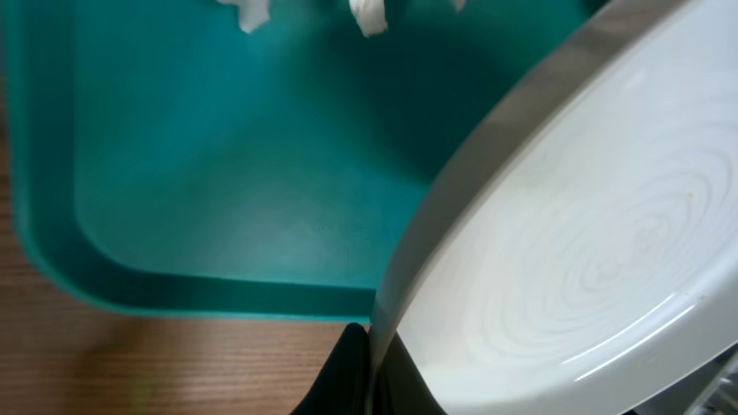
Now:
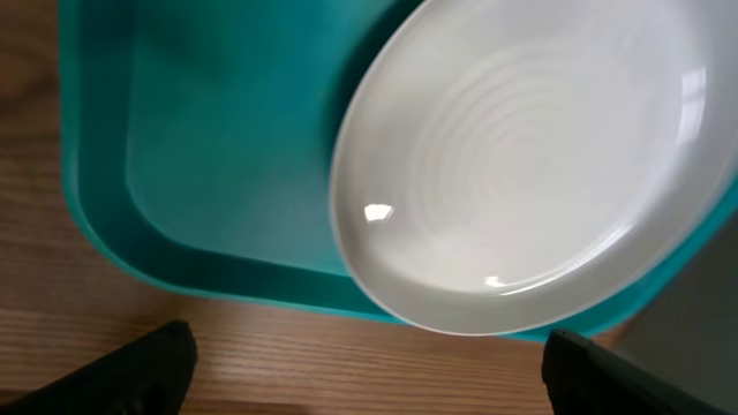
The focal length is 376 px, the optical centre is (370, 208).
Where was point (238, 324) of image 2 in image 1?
[198, 342]
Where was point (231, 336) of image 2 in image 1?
[192, 354]
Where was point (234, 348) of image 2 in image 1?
[197, 367]
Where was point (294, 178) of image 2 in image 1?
[235, 198]
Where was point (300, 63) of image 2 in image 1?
[229, 98]
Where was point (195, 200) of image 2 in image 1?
[145, 226]
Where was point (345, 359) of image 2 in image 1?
[306, 364]
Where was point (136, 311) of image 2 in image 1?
[96, 341]
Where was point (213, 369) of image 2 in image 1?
[178, 390]
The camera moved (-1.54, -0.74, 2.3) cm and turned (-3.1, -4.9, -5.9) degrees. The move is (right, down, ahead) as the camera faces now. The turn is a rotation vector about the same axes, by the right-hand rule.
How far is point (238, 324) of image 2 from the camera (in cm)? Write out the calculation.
Match in image 1: (198, 342)
Lens distortion: small
With the camera's turn undone = (198, 342) rotated by (3.1, 4.9, 5.9) degrees = (227, 300)
Shift in y = 300 − 324 = -24 px
Pixels from centre = 300 − 208 = 92 px
Depth = (focal length × move down − pixels from centre × move ahead) ÷ shift = (376 × (-0.74) − 92 × 2.3) ÷ (-24) = (-278.24 − 211.6) ÷ (-24) = -489.84 ÷ (-24) = 20.4 cm
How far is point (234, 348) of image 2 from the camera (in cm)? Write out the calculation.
Match in image 1: (197, 367)
Lens distortion: small
With the camera's turn undone = (197, 367) rotated by (3.1, 4.9, 5.9) degrees = (224, 323)
Shift in y = 323 − 348 = -25 px
Pixels from centre = 323 − 208 = 115 px
Depth = (focal length × move down − pixels from centre × move ahead) ÷ shift = (376 × (-0.74) − 115 × 2.3) ÷ (-25) = (-278.24 − 264.5) ÷ (-25) = -542.74 ÷ (-25) = 21.7 cm
